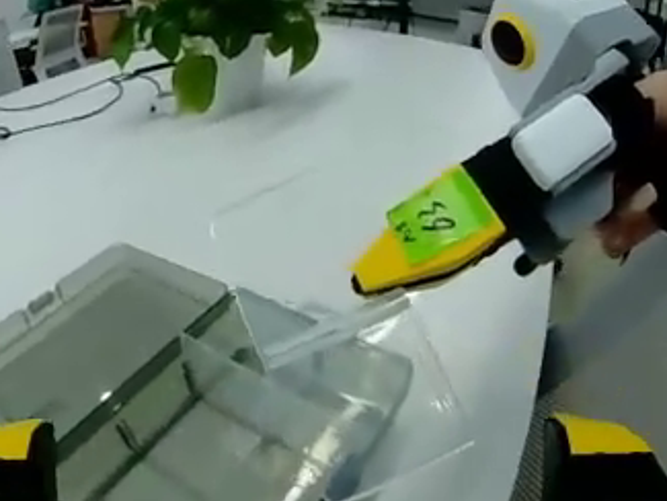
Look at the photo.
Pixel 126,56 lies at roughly 0.534 metres from the camera.
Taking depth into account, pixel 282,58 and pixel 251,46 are 0.460 metres apart.
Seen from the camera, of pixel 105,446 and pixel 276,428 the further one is pixel 276,428.
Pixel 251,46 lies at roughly 0.617 metres from the camera.
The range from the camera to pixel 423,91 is 0.850 metres.
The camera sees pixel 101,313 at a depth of 0.254 metres.
